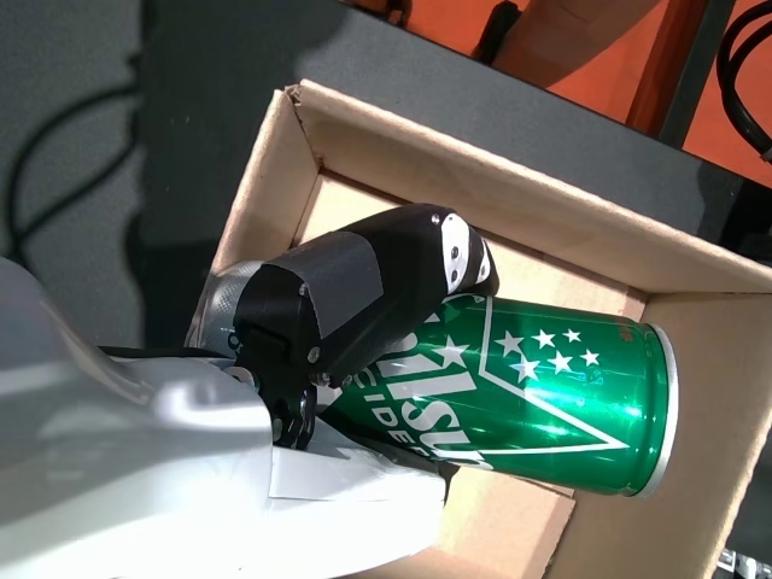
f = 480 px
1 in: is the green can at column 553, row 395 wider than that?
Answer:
Yes
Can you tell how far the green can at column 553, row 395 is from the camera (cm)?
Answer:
About 11 cm
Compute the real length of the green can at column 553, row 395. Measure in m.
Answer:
About 0.07 m
